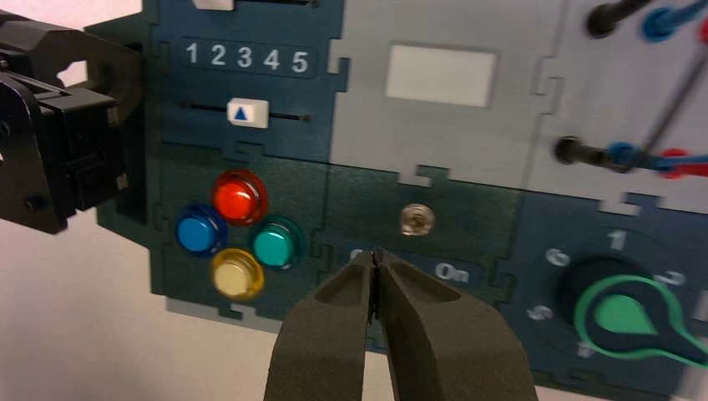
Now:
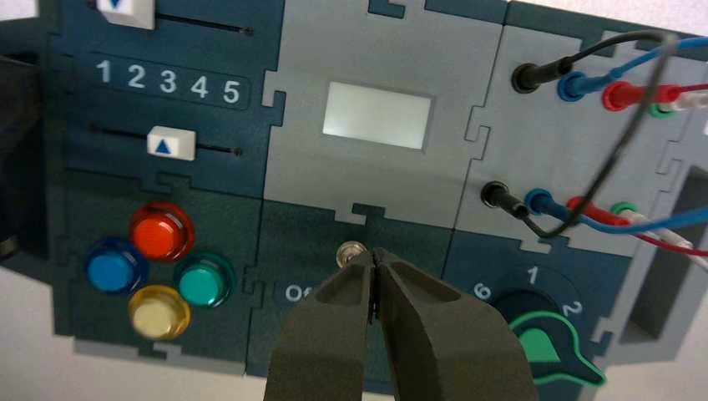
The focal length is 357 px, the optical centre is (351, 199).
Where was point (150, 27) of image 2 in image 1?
[229, 8]
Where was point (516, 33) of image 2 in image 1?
out of view
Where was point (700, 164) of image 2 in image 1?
out of view
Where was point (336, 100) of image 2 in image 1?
[398, 63]
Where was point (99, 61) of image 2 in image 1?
[189, 44]
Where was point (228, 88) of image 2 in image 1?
[297, 59]
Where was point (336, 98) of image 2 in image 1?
[398, 61]
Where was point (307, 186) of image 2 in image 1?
[371, 149]
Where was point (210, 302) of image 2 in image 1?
[281, 263]
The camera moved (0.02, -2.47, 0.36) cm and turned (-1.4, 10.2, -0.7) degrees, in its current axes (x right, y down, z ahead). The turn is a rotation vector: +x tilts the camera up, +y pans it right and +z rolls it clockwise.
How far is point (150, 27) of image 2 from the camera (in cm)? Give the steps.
In image 1: (229, 8)
Lens distortion: small
Corrected for the turn = (229, 8) rotated by (1.4, -10.2, 0.7) degrees = (153, -22)
Parallax in y = -22 - 27 = -49 px
Pixels from centre = -22 - 199 = -221 px
Depth = (focal length · move down - pixels from centre · move ahead) / parallax = (357 · (-2.47) - (-221) · 0.36) / (-49) = (-881.79 - (-79.56)) / (-49) = -802.23 / (-49) = 16.4 cm
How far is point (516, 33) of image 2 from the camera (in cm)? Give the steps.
In image 1: out of view, so can't triangulate
Estimated depth ≈ 16.5 cm
